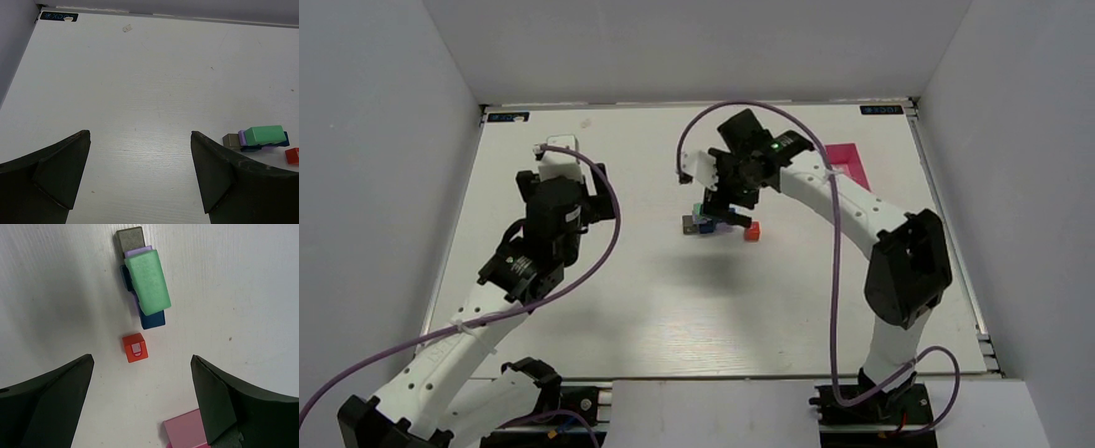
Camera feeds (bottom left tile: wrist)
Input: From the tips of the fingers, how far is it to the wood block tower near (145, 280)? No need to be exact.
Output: 3 inches
